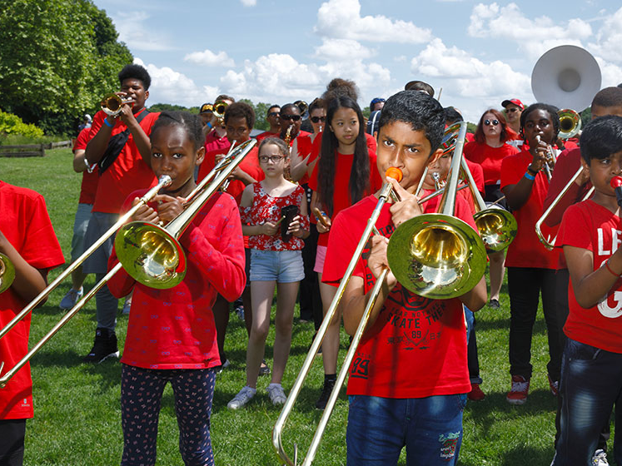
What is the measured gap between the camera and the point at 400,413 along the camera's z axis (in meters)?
2.42

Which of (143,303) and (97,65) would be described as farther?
(97,65)

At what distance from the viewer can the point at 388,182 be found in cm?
224

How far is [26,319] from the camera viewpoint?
120 inches

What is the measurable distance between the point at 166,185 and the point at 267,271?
2221 millimetres

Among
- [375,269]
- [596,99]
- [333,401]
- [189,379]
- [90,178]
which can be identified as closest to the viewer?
[333,401]

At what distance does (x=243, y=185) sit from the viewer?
6.64 metres

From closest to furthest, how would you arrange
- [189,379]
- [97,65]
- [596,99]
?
1. [189,379]
2. [596,99]
3. [97,65]

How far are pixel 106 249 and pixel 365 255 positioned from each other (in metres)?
4.63

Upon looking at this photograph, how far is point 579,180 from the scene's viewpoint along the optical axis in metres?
4.17

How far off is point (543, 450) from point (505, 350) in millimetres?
2318

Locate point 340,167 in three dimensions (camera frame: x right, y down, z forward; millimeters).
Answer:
(246, -531, 5201)

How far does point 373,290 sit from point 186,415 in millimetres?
1551

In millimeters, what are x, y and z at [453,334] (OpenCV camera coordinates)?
(559, 400, 2476)

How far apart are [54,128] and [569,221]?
57588 mm

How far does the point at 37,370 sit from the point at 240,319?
2381 mm

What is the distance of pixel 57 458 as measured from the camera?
14.9 feet

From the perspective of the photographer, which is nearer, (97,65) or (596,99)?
(596,99)

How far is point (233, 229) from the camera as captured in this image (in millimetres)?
3440

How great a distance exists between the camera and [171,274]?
9.48ft

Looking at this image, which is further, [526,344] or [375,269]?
[526,344]

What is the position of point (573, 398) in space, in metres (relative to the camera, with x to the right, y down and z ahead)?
(1.26, 0.79, 2.98)

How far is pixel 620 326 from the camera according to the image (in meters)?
2.88
